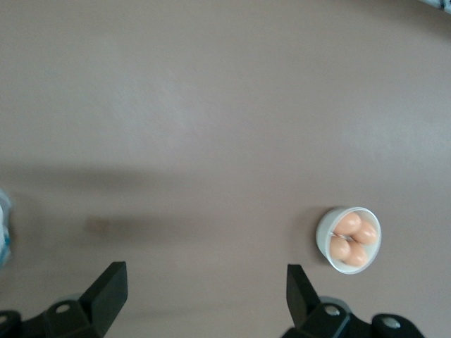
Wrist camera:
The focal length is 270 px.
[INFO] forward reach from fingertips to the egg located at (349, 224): 0.30 m
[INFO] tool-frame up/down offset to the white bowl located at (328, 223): 0.07 m down
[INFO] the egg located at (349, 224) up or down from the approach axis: down
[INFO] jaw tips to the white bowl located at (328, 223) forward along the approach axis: 0.30 m
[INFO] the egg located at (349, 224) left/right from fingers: 0.23 m right
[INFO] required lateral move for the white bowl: right
